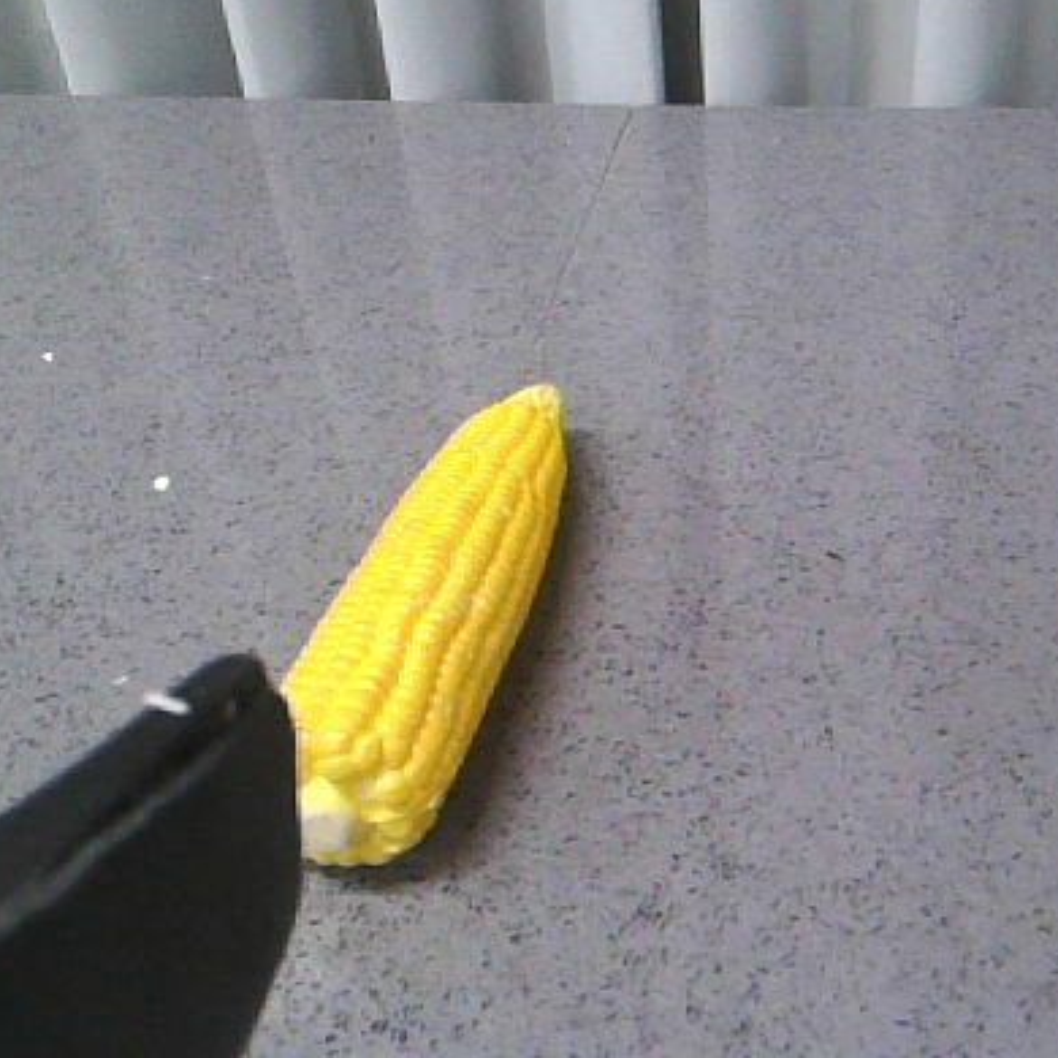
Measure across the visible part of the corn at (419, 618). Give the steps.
Physical size ~ 4.8 cm
Edges: (342, 583), (509, 659)
Size in pixels = sqrt((509 - 342)**2 + (659 - 583)**2) = 183 px
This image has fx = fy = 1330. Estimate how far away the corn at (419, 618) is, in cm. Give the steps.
Depth = focal length * physical size / size in pixels = 1330 * 4.8 / 183 = 34.9 cm
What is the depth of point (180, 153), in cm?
69.6
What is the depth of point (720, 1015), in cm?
29.6
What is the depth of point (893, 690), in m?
0.372
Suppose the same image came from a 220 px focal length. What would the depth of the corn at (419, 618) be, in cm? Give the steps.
Depth = focal length * physical size / size in pixels = 220 * 4.8 / 183 = 5.8 cm
